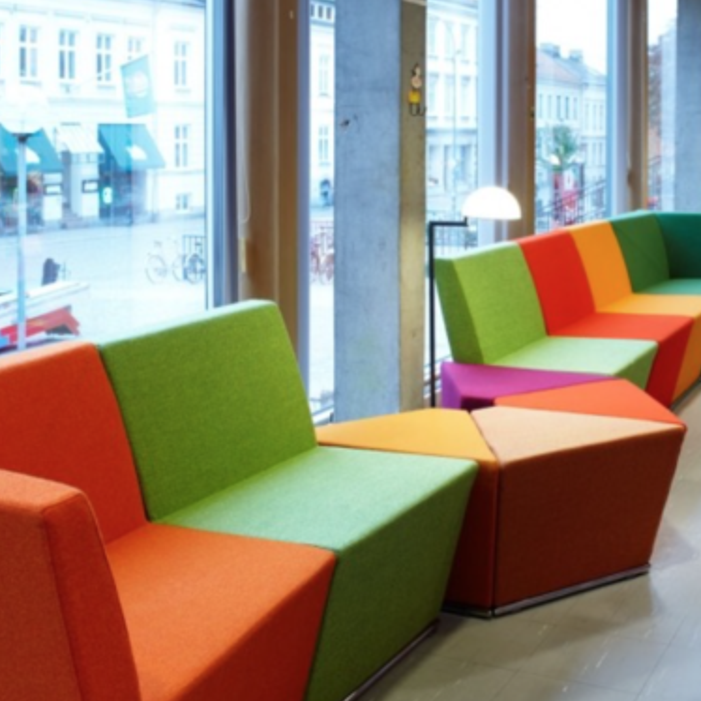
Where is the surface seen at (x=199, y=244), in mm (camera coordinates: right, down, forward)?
(-645, -453, 5865)

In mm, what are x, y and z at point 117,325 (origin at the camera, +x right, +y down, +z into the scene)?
(-922, -99, 5423)

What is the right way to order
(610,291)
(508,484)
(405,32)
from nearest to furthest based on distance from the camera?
(508,484) → (405,32) → (610,291)

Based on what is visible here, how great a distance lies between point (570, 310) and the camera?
24.2 feet

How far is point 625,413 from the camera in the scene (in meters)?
4.66

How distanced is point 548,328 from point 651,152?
6.12 metres

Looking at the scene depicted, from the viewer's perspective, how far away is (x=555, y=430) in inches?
172

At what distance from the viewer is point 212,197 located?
19.2ft

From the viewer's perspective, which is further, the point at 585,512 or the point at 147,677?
the point at 585,512

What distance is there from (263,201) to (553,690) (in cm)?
286

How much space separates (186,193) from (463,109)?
2820 mm

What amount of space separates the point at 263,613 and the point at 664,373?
4.51 meters

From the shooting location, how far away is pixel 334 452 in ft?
13.8

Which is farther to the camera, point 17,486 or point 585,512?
point 585,512

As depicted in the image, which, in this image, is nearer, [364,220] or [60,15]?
[60,15]

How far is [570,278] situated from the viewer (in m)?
7.50

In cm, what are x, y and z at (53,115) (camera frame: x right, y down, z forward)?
(-105, -83, 487)

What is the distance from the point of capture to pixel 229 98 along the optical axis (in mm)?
5820

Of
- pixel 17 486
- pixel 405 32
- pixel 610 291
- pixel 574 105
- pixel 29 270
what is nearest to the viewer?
pixel 17 486

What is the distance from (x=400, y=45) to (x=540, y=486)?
2.80 m

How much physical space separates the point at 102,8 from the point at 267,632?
3.05m

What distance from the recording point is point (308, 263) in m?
6.30

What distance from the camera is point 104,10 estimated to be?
515 centimetres
